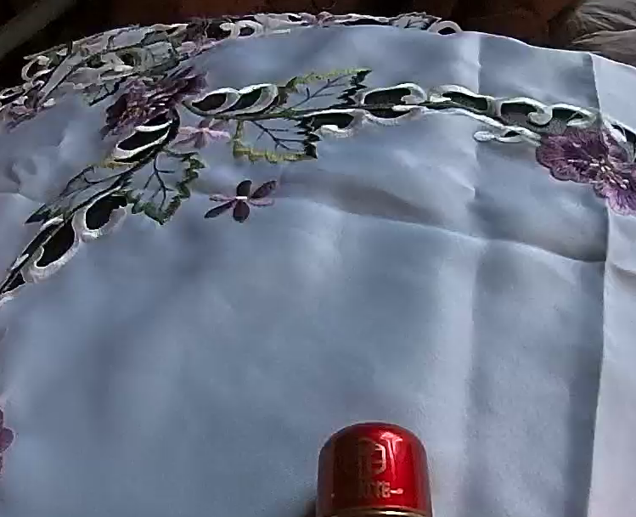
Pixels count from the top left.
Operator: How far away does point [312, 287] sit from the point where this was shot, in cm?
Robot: ~16.4 cm.
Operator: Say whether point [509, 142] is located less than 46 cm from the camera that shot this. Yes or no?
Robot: Yes.
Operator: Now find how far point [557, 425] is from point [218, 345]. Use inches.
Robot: ~3.9 in.
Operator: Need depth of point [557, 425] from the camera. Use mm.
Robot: ~124 mm.
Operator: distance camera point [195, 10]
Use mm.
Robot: ~507 mm.
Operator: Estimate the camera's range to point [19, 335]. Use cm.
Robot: ~16.7 cm.
